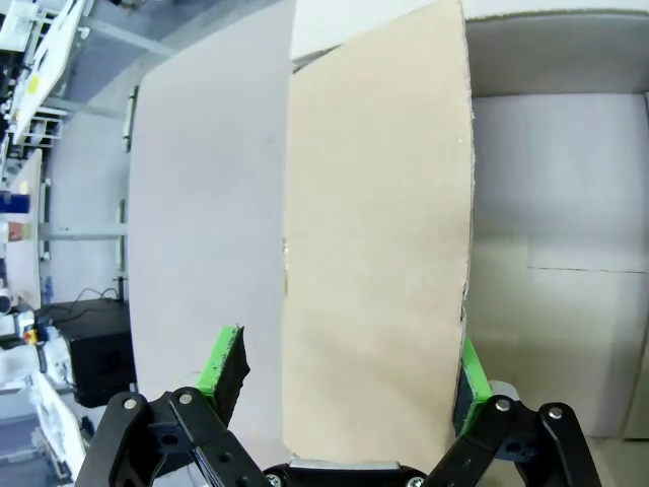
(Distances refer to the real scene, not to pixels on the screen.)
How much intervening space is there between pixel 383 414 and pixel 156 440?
4.16 inches

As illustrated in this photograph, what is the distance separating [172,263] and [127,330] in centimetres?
114.8

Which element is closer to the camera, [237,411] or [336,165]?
[336,165]

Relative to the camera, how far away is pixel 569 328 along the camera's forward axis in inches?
8.04

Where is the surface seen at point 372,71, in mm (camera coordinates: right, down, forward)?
(23, -86, 163)

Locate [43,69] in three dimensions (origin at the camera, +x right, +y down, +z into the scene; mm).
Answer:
(-1331, -845, 1219)

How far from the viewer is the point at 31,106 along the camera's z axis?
48.44 inches

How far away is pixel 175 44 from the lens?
1992mm

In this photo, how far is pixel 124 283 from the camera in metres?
2.121

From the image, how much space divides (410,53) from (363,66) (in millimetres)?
29

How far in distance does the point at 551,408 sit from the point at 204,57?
505 millimetres

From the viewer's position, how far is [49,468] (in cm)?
221.7

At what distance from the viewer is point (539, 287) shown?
21.7 cm

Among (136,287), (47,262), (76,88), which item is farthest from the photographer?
(47,262)

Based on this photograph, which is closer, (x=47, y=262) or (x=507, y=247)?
(x=507, y=247)

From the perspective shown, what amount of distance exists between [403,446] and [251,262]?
26.3cm

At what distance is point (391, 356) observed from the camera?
0.512 feet

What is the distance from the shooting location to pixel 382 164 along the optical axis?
0.530 ft

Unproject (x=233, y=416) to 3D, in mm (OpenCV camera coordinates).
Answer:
(-110, 201, 402)

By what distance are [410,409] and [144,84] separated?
0.603 metres

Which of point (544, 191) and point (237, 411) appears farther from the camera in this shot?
point (237, 411)

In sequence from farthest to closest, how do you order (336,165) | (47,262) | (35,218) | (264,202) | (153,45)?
(47,262)
(153,45)
(35,218)
(264,202)
(336,165)

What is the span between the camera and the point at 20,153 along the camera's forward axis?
10.142 feet
